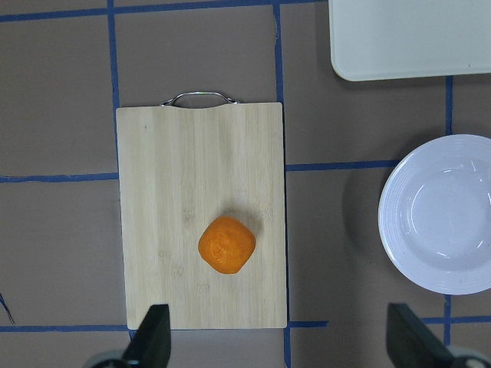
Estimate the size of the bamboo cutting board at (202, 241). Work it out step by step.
Physical span ≈ 32.9 cm
Edges: (199, 109), (205, 328)
Span in the image = √((205 - 199)² + (328 - 109)²) = 219 px
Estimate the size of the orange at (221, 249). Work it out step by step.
Physical span ≈ 6.8 cm
Edges: (210, 265), (242, 224)
Span in the image = √((242 - 210)² + (265 - 224)²) = 52 px
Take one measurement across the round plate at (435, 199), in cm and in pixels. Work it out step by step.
Physical span ≈ 21.3 cm
Edges: (434, 139), (434, 290)
Span in the image = 290 - 139 = 151 px
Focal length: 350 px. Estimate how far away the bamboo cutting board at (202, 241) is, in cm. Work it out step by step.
Depth = focal length × physical span / span in the image = 350 × 32.9 / 219 = 52.6 cm
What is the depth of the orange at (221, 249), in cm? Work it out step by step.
Depth = focal length × physical span / span in the image = 350 × 6.8 / 52 = 45.8 cm
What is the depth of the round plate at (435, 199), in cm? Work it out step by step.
Depth = focal length × physical span / span in the image = 350 × 21.3 / 151 = 49.4 cm
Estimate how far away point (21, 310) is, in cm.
55.6
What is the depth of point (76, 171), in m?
0.534
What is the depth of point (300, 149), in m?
0.519
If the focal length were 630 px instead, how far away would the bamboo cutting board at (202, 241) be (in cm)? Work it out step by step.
Depth = focal length × physical span / span in the image = 630 × 32.9 / 219 = 94.6 cm
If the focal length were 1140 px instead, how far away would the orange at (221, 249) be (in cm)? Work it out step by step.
Depth = focal length × physical span / span in the image = 1140 × 6.8 / 52 = 149.1 cm
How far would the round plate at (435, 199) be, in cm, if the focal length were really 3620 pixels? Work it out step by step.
Depth = focal length × physical span / span in the image = 3620 × 21.3 / 151 = 510.6 cm
